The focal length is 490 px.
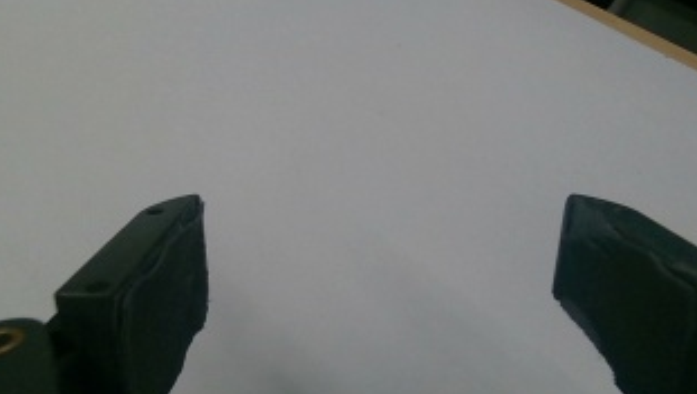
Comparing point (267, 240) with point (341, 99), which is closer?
point (267, 240)

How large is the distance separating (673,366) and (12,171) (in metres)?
0.191

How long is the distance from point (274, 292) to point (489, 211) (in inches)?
3.95

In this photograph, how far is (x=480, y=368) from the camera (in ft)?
0.517

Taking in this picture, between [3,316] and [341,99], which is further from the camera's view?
[341,99]

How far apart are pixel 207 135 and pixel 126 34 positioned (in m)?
0.080

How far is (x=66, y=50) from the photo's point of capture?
0.703 feet

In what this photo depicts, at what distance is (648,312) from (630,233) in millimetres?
12

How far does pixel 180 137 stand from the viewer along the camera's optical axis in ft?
0.638

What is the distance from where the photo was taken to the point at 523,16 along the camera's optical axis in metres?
0.358

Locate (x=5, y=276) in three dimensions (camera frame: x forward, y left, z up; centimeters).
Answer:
(14.0, 10.1, -2.3)

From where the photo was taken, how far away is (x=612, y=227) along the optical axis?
0.265 ft

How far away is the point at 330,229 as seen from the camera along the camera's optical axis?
0.181m

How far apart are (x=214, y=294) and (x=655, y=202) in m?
0.212

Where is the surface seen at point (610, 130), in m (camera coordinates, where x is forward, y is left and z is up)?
(0.276, -0.147, 0.037)

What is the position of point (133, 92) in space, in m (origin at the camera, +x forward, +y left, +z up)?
(0.206, 0.092, 0.045)

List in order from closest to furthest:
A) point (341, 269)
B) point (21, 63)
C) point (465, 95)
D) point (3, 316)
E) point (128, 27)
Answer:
point (3, 316), point (341, 269), point (21, 63), point (128, 27), point (465, 95)

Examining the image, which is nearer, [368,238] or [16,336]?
[16,336]

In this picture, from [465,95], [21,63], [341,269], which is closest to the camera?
[341,269]

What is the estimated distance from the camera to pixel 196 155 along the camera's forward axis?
0.190m

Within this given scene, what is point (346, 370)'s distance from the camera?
14.6cm

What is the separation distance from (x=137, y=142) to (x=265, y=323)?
0.091 meters

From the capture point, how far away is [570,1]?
45.6 centimetres
